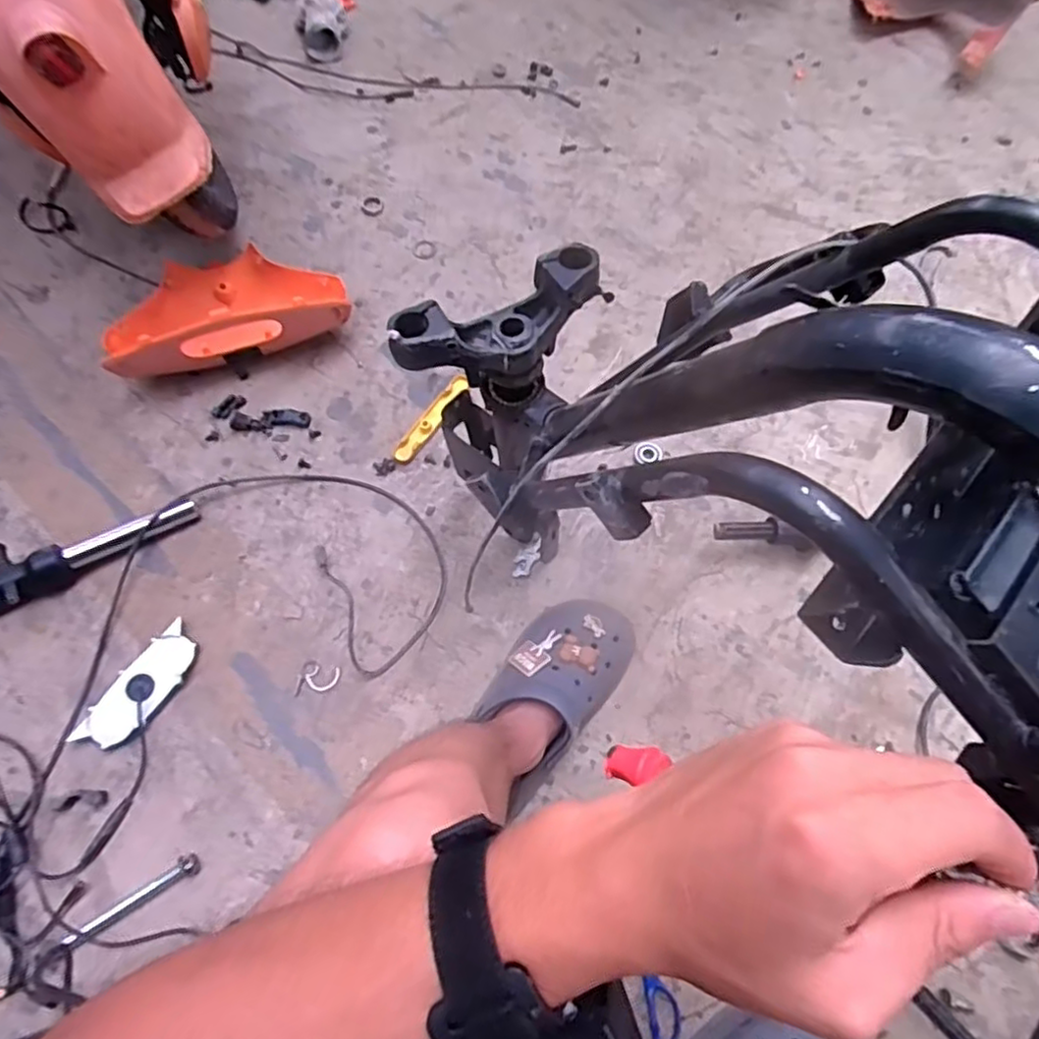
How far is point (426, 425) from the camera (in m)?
0.882
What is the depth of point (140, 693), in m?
0.708
